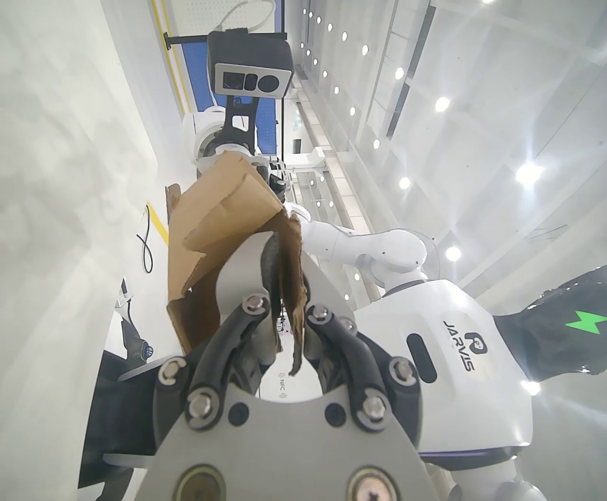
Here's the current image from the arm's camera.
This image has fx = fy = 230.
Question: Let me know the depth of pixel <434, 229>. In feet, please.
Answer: 15.2

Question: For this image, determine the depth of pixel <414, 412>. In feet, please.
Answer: 0.2

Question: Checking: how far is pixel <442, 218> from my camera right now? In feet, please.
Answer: 14.5

